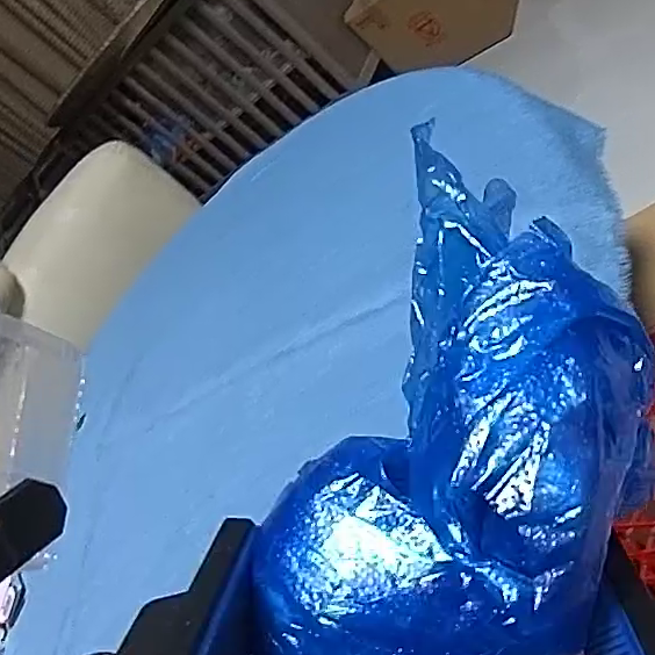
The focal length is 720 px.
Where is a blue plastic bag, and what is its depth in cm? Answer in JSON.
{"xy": [424, 573], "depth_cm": 9.7}
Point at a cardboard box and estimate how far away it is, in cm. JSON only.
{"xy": [443, 1], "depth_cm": 211.3}
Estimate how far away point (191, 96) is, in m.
2.329
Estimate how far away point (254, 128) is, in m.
2.405
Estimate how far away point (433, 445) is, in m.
0.107
